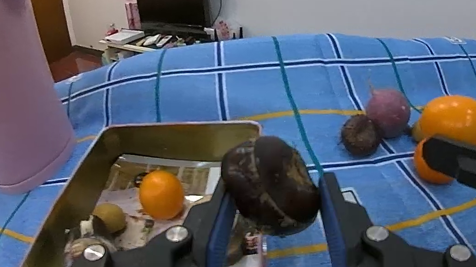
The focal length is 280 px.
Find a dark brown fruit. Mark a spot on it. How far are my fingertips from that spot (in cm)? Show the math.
Where the fingertips would meet: pixel (278, 183), depth ≈ 13.1 cm
Dark brown fruit: pixel (266, 178), depth ≈ 9.6 cm
Ahead = object depth - fingertip depth = 9.6 - 13.1 = -3.5 cm
Right of the fingertips ≈ -0.4 cm
Down from the fingertips ≈ -1.1 cm
Distance = √(ahead² + right² + down²) = √((-3.5)² + (-0.4)² + (-1.1)²) = 3.7 cm
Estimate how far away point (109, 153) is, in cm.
22.9
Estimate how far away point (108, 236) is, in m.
0.151
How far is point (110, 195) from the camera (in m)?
0.211
